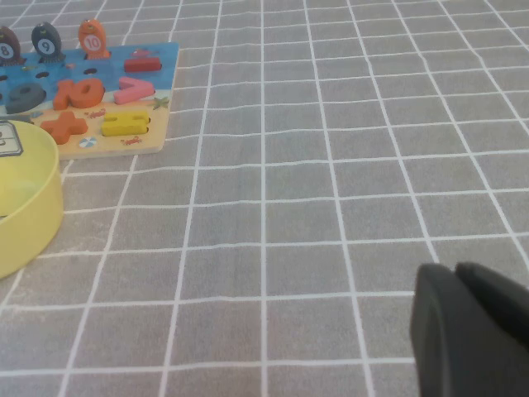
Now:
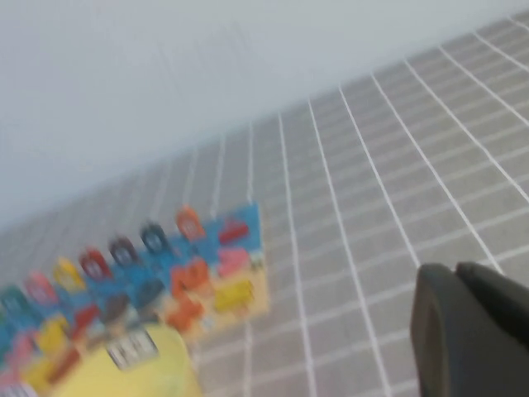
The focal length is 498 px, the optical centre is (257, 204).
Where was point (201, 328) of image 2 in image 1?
[80, 146]
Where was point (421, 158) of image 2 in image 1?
[361, 52]
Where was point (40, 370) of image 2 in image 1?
out of view
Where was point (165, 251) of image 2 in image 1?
[57, 60]
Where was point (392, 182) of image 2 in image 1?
[326, 65]
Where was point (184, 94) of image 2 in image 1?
out of view
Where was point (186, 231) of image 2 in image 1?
[88, 48]
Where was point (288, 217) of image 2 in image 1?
[208, 68]
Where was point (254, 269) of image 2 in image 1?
[157, 106]
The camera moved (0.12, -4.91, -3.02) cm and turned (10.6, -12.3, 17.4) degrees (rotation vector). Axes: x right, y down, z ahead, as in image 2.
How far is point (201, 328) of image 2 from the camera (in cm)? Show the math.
In image 1: (80, 146)
Lens distortion: small
Without the rotation = (80, 146) rotated by (-10.6, 12.3, -17.4) degrees = (197, 275)
Disparity in y = 275 - 328 = -53 px
Pixels from centre = 275 - 204 = 71 px
Depth = (focal length × move down - pixels from centre × move ahead) / disparity = (498 × (-4.91) - 71 × (-3.02)) / (-53) = (-2445.18 - (-214.42)) / (-53) = -2230.76 / (-53) = 42.1 cm
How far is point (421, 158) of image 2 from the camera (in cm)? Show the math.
In image 1: (361, 52)
Lens distortion: small
Without the rotation = (361, 52) rotated by (-10.6, 12.3, -17.4) degrees = (432, 101)
Disparity in y = 101 - 158 = -57 px
Pixels from centre = 101 - 204 = -103 px
Depth = (focal length × move down - pixels from centre × move ahead) / disparity = (498 × (-4.91) - (-103) × (-3.02)) / (-57) = (-2445.18 - 311.06) / (-57) = -2756.24 / (-57) = 48.4 cm
